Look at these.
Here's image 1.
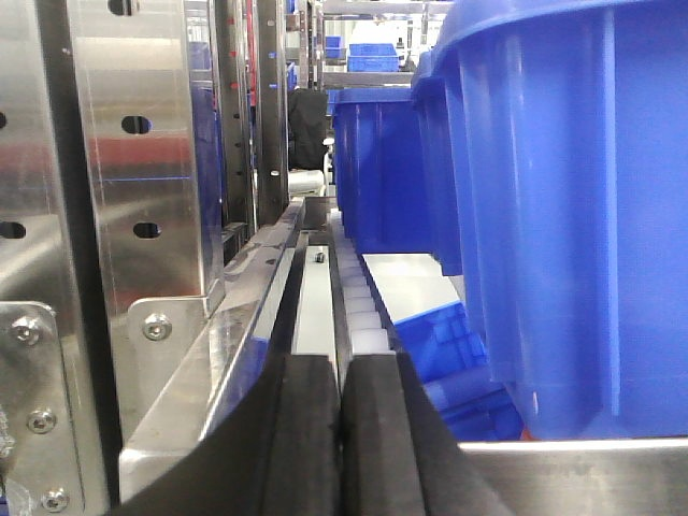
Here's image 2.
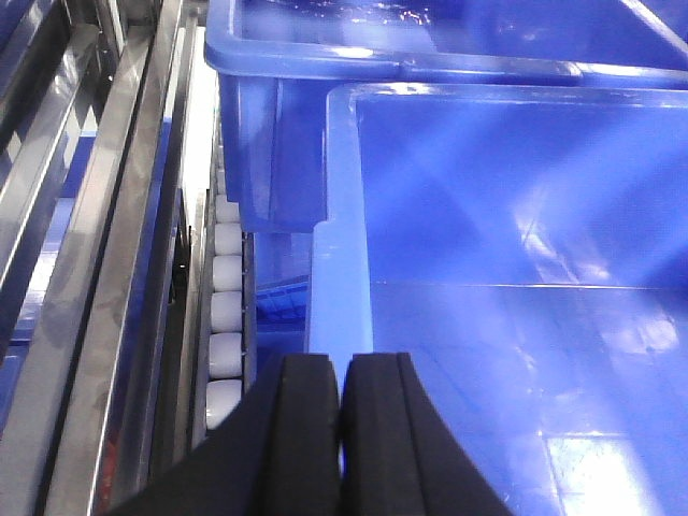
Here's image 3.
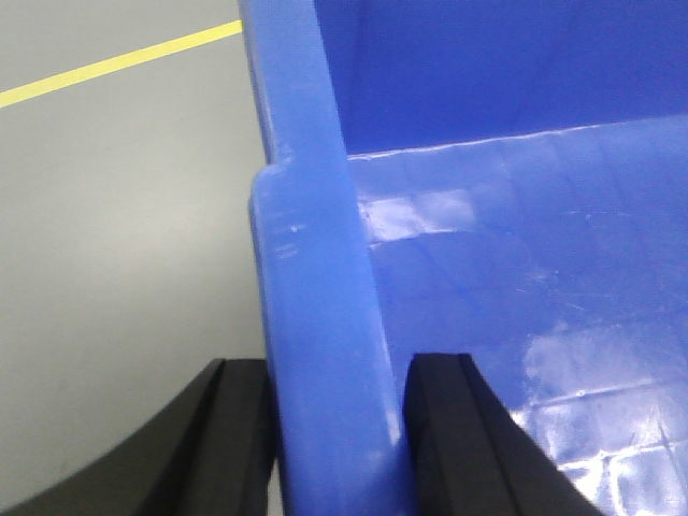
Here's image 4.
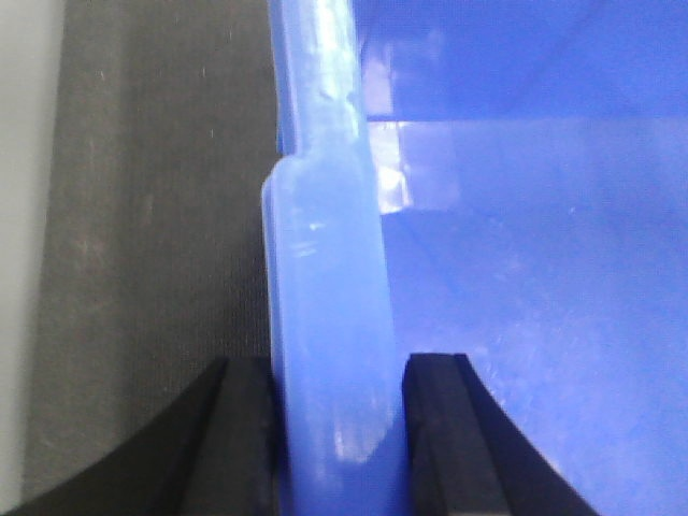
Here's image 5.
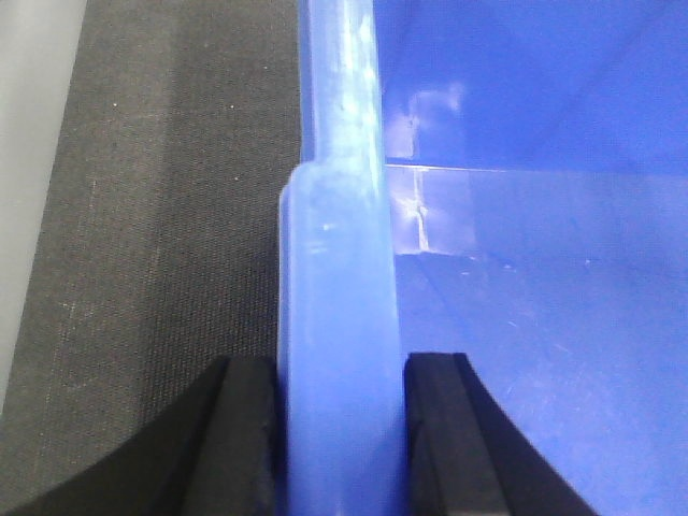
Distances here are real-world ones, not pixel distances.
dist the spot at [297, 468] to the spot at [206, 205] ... 26 centimetres
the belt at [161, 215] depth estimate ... 33 centimetres
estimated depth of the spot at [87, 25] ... 37 centimetres
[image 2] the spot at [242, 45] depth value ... 33 centimetres
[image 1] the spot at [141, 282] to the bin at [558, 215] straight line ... 19 centimetres
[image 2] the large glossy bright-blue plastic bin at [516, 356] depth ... 39 centimetres
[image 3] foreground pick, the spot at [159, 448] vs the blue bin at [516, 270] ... the spot at [159, 448]
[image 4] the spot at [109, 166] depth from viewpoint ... 34 centimetres
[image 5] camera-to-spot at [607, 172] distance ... 33 centimetres
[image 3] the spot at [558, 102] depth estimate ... 30 centimetres
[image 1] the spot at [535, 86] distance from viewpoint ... 18 centimetres
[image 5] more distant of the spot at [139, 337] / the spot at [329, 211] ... the spot at [139, 337]
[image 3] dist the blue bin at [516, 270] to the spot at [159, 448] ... 25 centimetres
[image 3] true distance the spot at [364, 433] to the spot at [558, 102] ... 27 centimetres
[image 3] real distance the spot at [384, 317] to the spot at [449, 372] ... 18 centimetres
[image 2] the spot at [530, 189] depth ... 37 centimetres
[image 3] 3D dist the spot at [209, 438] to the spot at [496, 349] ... 22 centimetres
